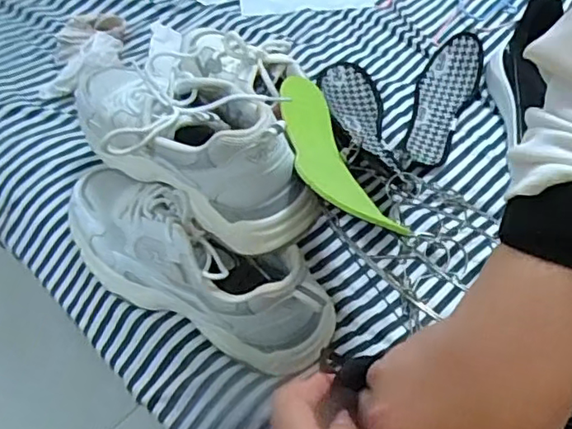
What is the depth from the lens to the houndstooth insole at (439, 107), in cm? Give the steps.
Edge pixels: (470, 32), (411, 163)
Real size across the line of sight ≈ 17.8 cm
Size in the image = √((470 − 411)² + (163 − 32)²) = 144 px
Focal length ≈ 590 px
Distance = focal length × real size / size in the image = 590 × 17.8 / 144 = 72.9 cm
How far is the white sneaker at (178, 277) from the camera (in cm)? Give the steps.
Edge pixels: (69, 203), (333, 336)
Real size across the line of sight ≈ 26.9 cm
Size in the image = √((333 − 69)² + (336 − 203)²) = 296 px
Distance = focal length × real size / size in the image = 590 × 26.9 / 296 = 53.6 cm
